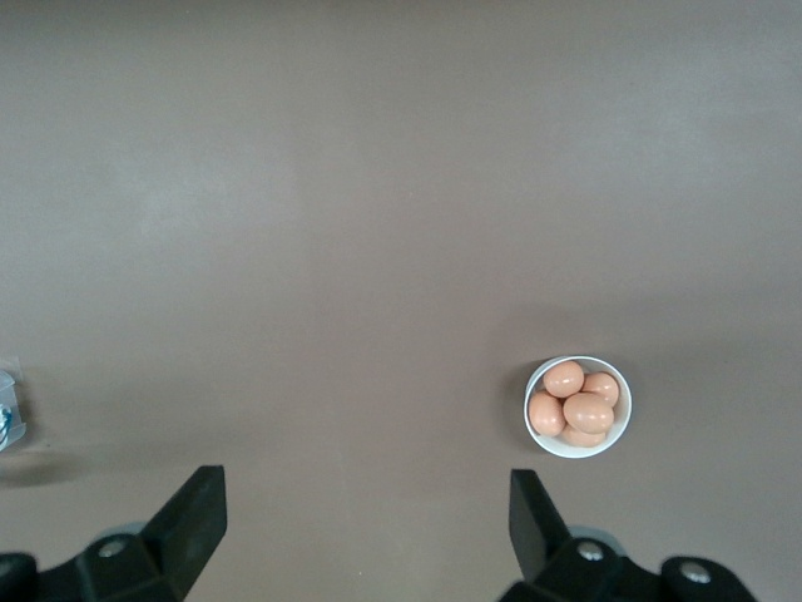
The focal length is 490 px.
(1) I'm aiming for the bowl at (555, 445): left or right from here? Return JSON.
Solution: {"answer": "right"}
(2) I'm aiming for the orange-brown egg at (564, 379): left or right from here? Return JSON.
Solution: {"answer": "right"}
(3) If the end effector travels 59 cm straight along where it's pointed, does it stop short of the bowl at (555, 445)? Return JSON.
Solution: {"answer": false}
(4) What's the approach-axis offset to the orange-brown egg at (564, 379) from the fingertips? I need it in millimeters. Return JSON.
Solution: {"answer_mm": 354}
